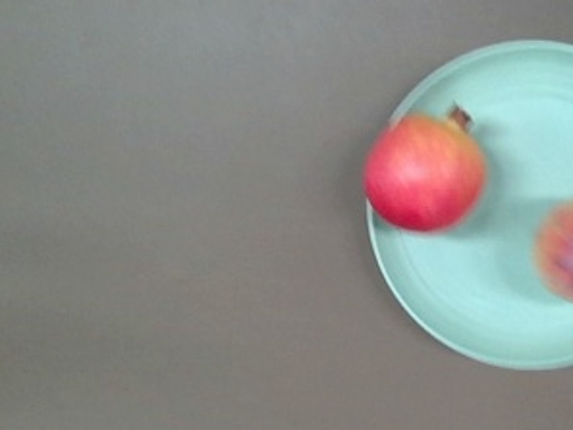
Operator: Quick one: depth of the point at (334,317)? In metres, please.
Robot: 0.581 metres or so.
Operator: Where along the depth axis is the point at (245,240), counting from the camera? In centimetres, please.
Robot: Looks like 59.7 centimetres.
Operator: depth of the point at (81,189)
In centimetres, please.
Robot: Somewhere near 63.8 centimetres.
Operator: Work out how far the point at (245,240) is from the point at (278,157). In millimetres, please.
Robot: It comes to 71 millimetres.
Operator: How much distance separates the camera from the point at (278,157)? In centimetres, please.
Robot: Estimated at 57.8 centimetres.
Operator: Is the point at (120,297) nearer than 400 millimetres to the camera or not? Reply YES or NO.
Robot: NO
